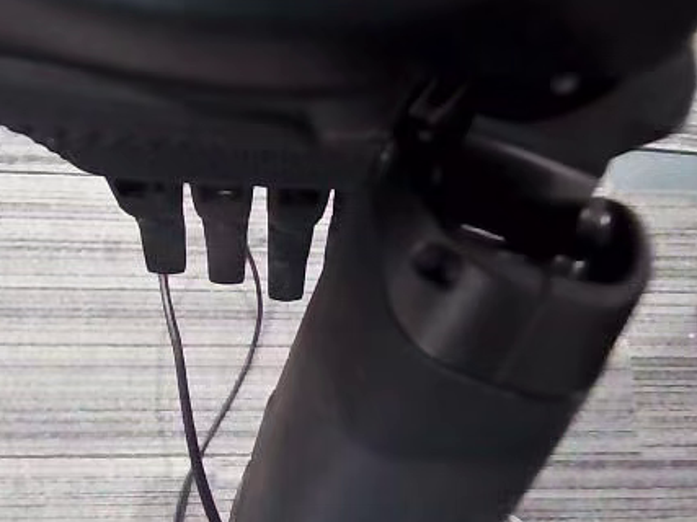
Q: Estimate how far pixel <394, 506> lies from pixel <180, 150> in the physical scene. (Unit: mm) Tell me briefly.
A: About 61 millimetres apart.
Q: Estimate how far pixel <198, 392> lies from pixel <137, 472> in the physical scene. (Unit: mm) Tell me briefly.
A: About 106 millimetres apart.
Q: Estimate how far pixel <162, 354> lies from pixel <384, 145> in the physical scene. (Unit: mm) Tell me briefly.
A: About 521 millimetres apart.
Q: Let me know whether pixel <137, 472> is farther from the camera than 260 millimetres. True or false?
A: True.
